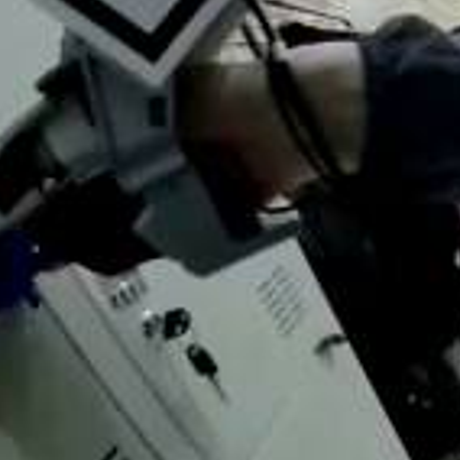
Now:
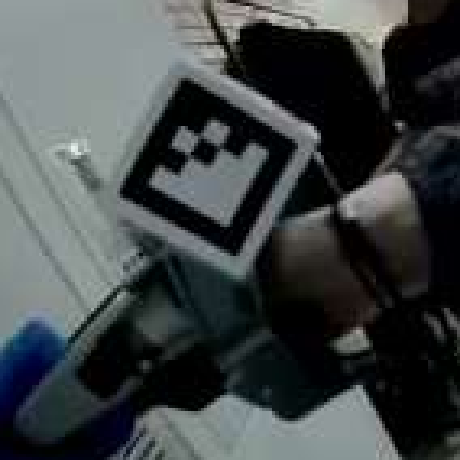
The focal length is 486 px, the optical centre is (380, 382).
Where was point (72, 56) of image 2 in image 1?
hidden
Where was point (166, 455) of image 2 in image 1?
out of view
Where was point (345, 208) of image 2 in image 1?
moved
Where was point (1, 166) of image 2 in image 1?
out of view
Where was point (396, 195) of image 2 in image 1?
moved
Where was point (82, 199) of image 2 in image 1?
hidden
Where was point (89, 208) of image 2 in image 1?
hidden
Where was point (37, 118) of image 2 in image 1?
hidden
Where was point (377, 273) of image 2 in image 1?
moved
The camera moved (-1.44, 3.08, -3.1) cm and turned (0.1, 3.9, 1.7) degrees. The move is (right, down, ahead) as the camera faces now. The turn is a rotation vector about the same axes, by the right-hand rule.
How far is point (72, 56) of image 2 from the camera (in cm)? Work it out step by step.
Same point in image 1: hidden, so can't triangulate
Estimated depth ≈ 30.8 cm
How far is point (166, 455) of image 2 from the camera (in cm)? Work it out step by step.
Same point in image 1: out of view, so can't triangulate
Estimated depth ≈ 32.0 cm
